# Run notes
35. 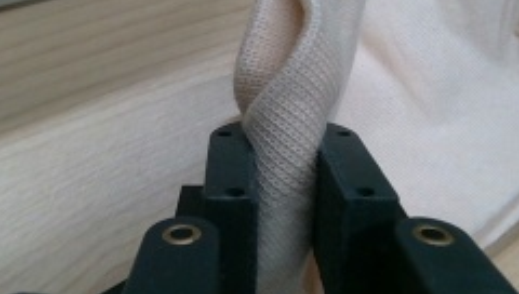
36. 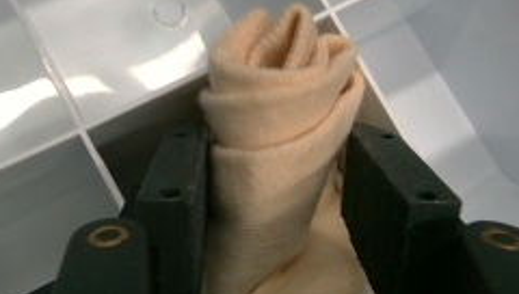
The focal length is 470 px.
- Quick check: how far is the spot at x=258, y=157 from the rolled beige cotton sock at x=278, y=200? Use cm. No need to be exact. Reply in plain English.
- My estimate is 1 centimeter.
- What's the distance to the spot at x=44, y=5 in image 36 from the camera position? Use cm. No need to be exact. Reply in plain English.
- The spot at x=44, y=5 in image 36 sits about 15 centimeters away.
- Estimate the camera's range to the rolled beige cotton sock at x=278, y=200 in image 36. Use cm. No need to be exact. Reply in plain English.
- It's about 9 centimeters away.
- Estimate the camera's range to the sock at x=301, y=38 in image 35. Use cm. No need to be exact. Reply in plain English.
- About 10 centimeters.
